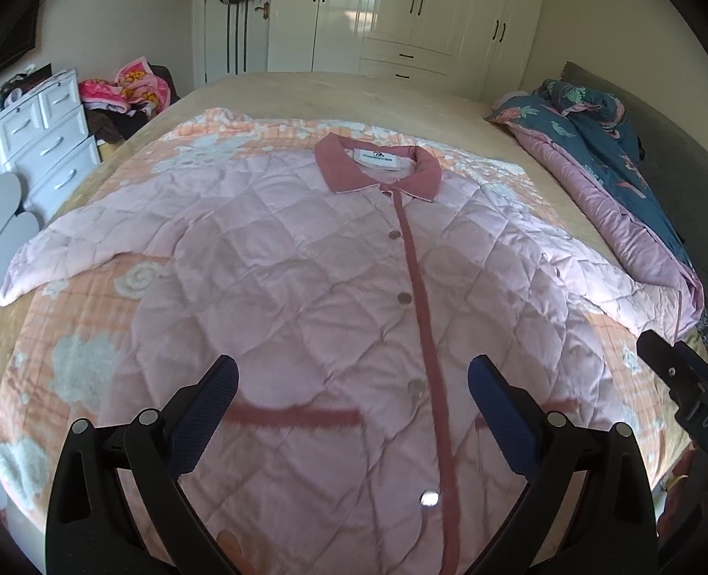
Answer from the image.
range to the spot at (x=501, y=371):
9.7 inches
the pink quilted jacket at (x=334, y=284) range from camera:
11.5 inches
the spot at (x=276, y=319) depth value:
9.9 inches
